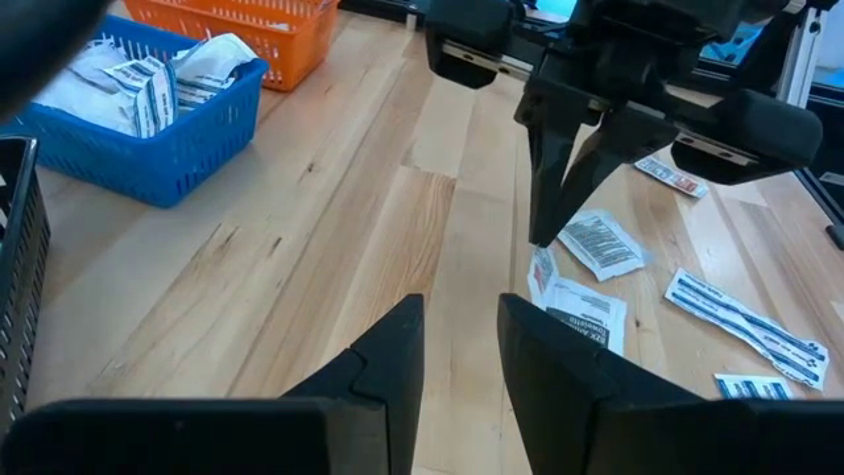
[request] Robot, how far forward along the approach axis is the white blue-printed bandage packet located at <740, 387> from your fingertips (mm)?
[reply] It's 97 mm.
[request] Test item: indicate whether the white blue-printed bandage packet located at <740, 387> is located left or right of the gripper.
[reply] That's right.
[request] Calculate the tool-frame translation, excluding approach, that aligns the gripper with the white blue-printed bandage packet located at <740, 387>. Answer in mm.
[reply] The gripper should go 165 mm to the right and 100 mm down.
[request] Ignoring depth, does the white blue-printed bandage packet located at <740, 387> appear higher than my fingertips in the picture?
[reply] No.
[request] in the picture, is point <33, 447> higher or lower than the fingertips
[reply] In the picture, point <33, 447> appears lower than the fingertips.
